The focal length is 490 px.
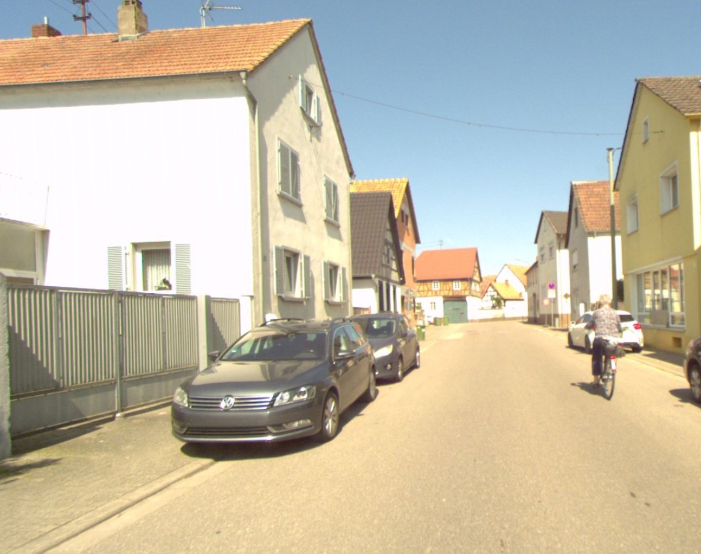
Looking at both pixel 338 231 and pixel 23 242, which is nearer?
pixel 23 242

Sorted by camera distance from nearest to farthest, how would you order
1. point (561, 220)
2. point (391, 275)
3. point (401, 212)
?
point (391, 275)
point (401, 212)
point (561, 220)

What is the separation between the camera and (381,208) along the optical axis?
998 inches

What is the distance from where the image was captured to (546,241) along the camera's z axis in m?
42.3

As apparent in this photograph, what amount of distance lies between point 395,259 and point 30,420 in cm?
2189

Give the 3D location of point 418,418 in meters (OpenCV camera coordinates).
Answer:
(1.13, 2.23, 7.60)

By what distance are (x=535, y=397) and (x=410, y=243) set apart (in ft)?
88.4

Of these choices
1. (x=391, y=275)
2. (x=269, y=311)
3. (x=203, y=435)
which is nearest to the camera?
(x=203, y=435)

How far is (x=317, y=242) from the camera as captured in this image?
15.4m

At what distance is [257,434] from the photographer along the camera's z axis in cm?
546

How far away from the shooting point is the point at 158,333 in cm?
911

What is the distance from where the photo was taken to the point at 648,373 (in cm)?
1079

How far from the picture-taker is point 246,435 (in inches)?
216

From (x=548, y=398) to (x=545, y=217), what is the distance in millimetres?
37552

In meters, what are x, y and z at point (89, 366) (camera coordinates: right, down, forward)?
(-3.38, 1.25, 7.78)

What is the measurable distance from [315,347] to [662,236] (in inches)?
504

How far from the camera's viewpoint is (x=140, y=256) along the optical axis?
502 inches

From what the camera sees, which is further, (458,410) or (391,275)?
(391,275)

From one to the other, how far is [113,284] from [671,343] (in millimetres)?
15105

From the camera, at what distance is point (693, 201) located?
11793 millimetres

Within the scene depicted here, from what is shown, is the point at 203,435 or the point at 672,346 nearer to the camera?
the point at 203,435

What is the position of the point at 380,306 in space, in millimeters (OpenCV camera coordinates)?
(1636, 1345, 23044)

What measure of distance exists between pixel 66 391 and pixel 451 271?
215 ft
